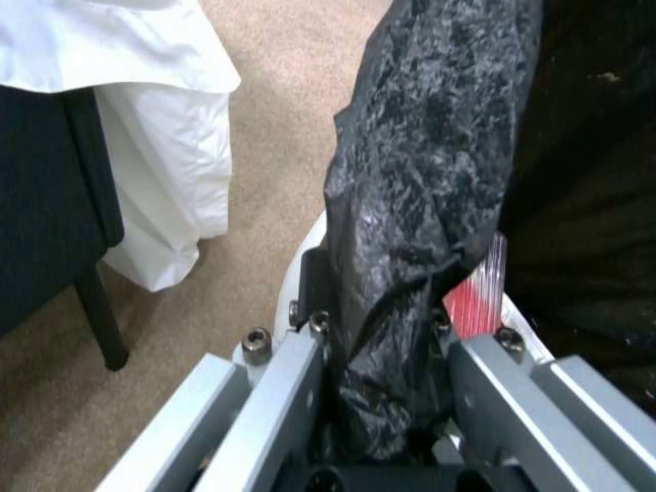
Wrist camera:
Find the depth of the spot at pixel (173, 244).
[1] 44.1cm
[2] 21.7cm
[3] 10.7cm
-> 1
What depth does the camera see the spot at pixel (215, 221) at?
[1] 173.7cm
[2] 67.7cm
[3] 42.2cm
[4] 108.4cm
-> 3
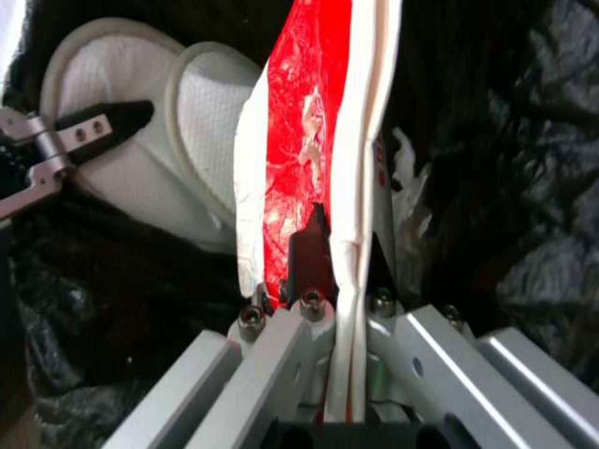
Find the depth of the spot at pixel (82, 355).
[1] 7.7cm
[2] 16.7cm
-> 2
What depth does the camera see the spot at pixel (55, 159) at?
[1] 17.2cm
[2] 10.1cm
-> 1
